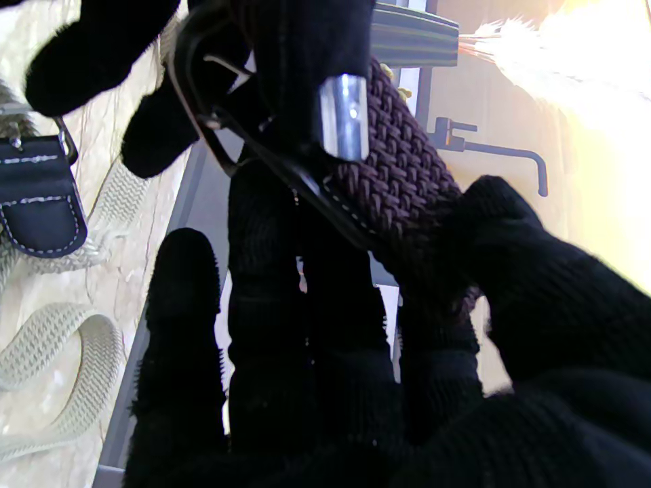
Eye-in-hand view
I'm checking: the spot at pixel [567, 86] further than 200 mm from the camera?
yes
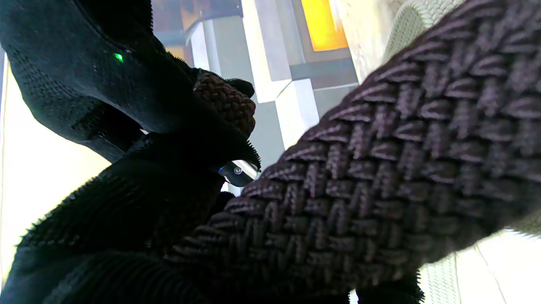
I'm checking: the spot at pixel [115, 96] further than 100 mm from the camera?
no
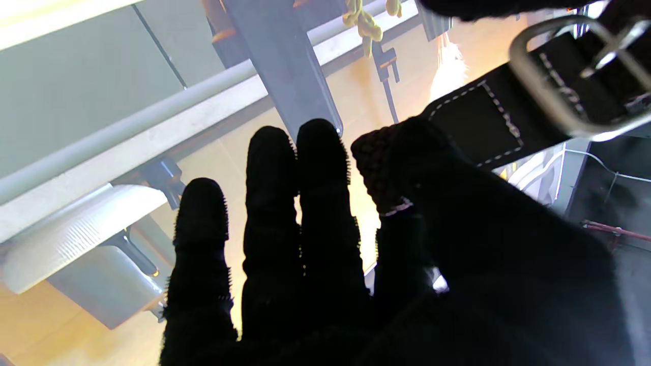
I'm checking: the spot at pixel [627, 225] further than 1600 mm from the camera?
yes
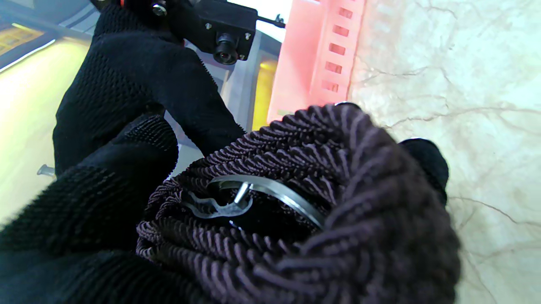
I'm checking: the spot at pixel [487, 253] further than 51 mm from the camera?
yes
